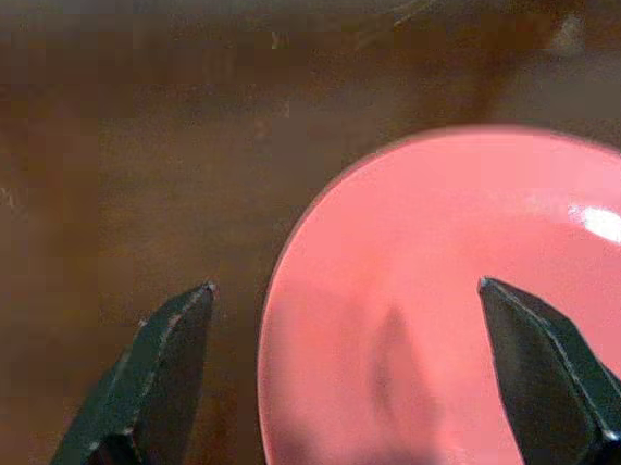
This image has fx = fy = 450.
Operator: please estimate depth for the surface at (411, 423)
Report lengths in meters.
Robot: Close to 0.131 m.
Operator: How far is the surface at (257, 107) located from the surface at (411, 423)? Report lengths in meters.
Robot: Best guess: 0.153 m.
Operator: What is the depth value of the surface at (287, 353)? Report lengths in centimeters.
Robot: Maybe 13.2 cm.
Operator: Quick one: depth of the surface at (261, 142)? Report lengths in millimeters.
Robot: Approximately 197 mm.
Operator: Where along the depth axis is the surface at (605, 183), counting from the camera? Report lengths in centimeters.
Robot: The depth is 18.9 cm.
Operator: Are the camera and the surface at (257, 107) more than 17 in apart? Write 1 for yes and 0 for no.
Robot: 0
